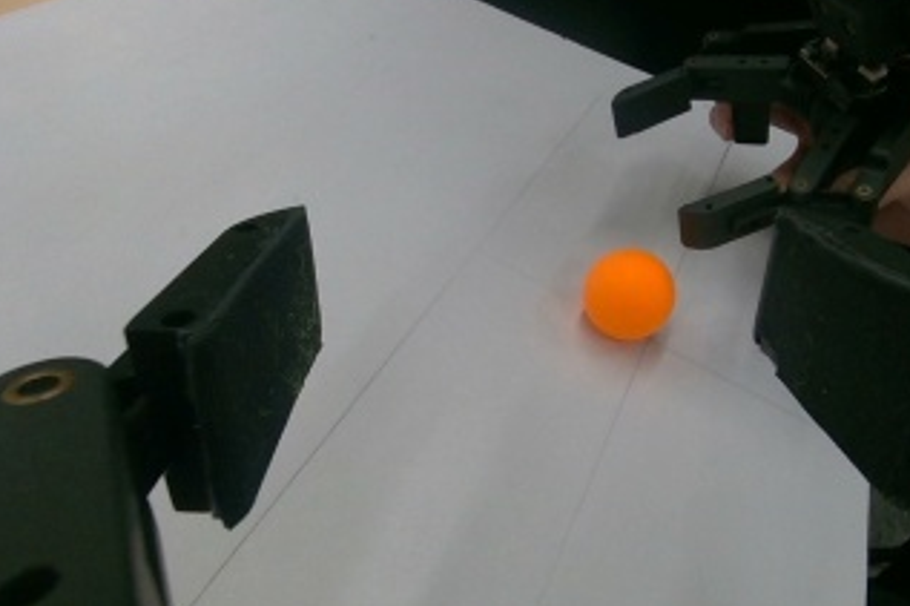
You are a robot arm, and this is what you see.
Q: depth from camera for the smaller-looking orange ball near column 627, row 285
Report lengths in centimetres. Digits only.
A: 26.1
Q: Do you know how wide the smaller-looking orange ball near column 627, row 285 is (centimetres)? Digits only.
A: 3.7
